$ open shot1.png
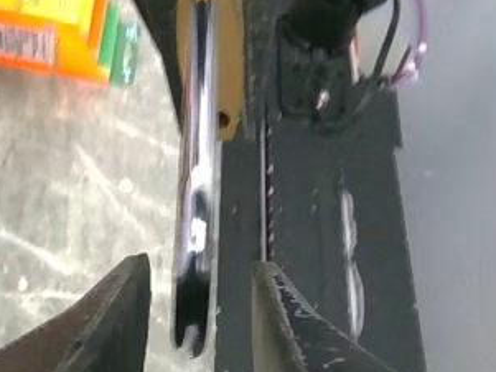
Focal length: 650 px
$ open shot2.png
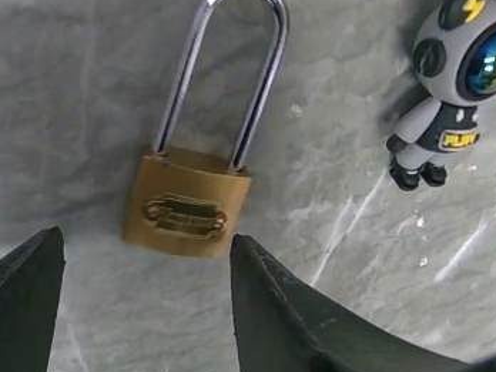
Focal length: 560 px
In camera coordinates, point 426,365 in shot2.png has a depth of seven centimetres.
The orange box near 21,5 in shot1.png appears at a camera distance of forty-six centimetres.
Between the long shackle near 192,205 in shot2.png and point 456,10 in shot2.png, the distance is eight centimetres.
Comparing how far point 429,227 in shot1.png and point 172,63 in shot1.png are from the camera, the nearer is point 172,63 in shot1.png.
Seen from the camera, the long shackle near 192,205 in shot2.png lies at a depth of fifteen centimetres.
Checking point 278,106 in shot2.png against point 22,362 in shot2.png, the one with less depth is point 22,362 in shot2.png.
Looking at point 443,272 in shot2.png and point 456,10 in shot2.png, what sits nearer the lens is point 456,10 in shot2.png.
